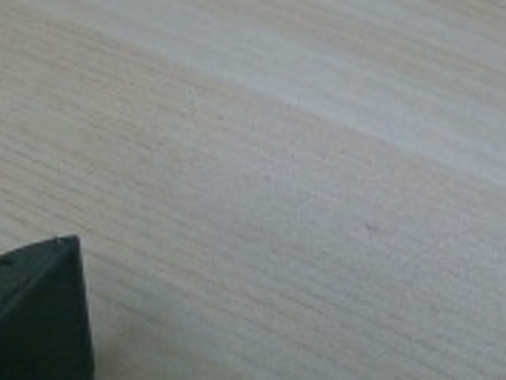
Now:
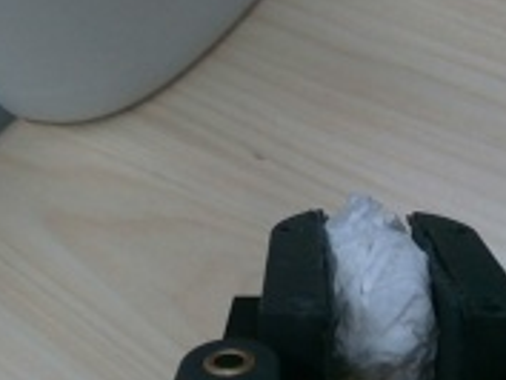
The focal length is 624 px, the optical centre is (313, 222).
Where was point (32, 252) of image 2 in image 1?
out of view
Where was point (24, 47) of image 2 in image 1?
out of view
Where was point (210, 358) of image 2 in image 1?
on the gripper
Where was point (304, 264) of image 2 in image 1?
on the gripper
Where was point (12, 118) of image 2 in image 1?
out of view
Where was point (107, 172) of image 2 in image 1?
out of view
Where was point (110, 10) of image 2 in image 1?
out of view
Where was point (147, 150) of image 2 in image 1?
out of view
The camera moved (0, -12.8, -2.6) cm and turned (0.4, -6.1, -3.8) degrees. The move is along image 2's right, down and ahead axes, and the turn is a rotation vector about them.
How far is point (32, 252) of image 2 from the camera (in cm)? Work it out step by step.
Match in image 1: out of view, so can't triangulate
Estimated depth ≈ 20.9 cm
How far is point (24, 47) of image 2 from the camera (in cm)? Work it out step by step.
Match in image 1: out of view, so can't triangulate
Estimated depth ≈ 19.5 cm
